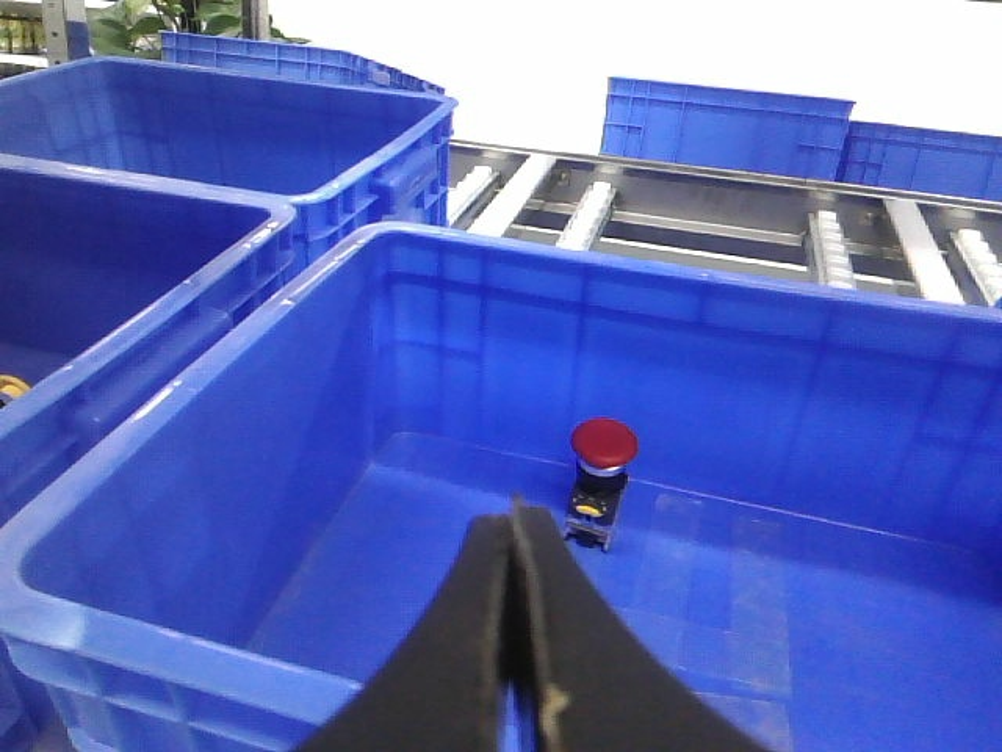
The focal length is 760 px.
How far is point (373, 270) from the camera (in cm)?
45.3
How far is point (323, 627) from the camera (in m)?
0.389
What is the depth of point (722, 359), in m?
0.432
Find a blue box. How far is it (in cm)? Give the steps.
Pixel: (756, 132)
Edge pixels: (606, 117), (843, 140)
Span in the image = √((843 − 606)² + (140 − 117)²) = 238 px
Actual span ≈ 32.2 cm
Distance from the camera = focal length × actual span / span in the image = 760 × 32.2 / 238 = 102.8 cm
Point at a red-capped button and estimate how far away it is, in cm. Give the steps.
Pixel: (603, 442)
Edge pixels: (572, 442), (637, 442)
Span in the image = 637 − 572 = 65 px
Actual span ≈ 3.6 cm
Distance from the camera = focal length × actual span / span in the image = 760 × 3.6 / 65 = 42.1 cm
